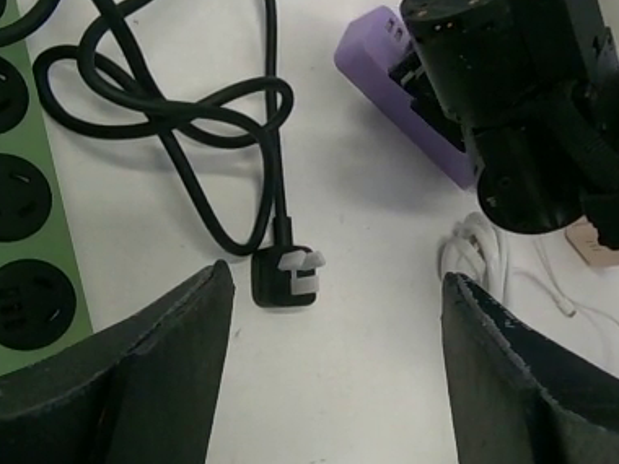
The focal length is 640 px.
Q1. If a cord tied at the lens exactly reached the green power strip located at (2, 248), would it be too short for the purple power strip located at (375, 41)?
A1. yes

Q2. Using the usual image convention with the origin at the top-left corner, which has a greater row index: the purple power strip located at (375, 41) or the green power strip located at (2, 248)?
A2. the green power strip

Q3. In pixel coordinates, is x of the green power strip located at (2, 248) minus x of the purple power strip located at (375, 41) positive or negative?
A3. negative

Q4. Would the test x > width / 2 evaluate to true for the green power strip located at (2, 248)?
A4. no

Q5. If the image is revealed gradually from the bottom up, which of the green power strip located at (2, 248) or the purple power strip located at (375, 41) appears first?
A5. the green power strip

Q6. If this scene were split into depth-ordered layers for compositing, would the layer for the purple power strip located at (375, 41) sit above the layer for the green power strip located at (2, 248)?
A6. no

